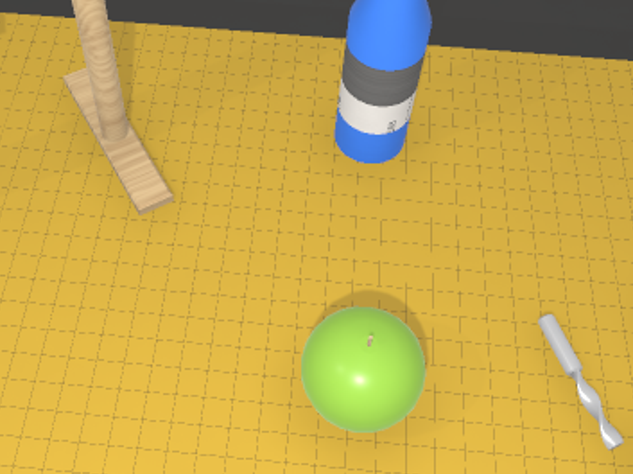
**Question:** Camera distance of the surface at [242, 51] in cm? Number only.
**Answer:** 80.1

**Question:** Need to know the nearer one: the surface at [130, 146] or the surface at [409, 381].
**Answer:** surface at [409, 381]

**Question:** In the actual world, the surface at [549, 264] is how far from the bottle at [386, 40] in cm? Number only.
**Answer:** 22.2

